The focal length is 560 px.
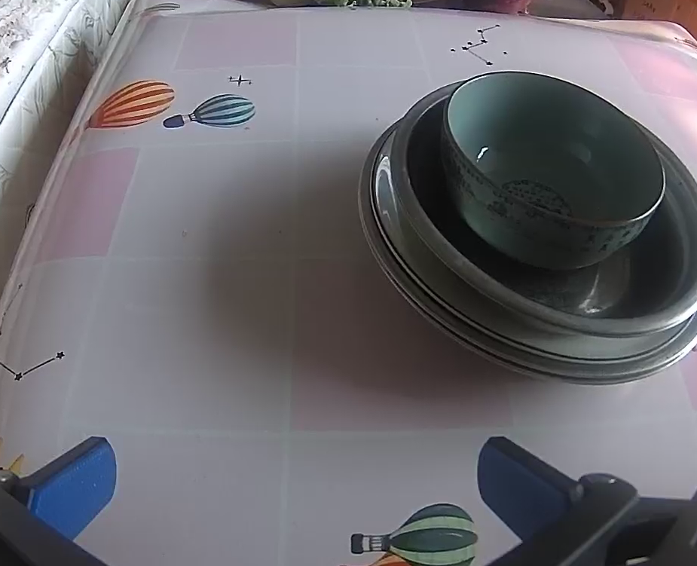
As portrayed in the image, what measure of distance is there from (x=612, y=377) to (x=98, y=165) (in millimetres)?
326

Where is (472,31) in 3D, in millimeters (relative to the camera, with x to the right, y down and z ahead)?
(116, -230, 472)

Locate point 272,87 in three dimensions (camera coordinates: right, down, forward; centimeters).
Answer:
(-5.5, -14.7, 40.1)

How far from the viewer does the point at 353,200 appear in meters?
0.32

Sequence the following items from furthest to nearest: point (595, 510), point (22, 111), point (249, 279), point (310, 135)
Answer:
point (22, 111) → point (310, 135) → point (249, 279) → point (595, 510)

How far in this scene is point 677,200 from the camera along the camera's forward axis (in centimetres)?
26.6

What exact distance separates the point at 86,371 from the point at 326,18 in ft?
1.25

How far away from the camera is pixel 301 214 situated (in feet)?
1.03

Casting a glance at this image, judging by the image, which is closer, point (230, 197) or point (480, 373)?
point (480, 373)

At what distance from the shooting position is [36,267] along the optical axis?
0.29 meters

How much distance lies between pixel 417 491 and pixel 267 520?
0.207ft

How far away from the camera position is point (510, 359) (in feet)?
0.73

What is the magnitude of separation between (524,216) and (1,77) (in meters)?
0.41

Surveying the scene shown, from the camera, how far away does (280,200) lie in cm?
32.2

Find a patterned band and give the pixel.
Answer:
(521, 215)

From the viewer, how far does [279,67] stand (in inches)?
16.46

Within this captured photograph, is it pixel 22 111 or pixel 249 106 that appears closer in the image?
pixel 249 106

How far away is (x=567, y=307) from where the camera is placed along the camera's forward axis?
0.26 m
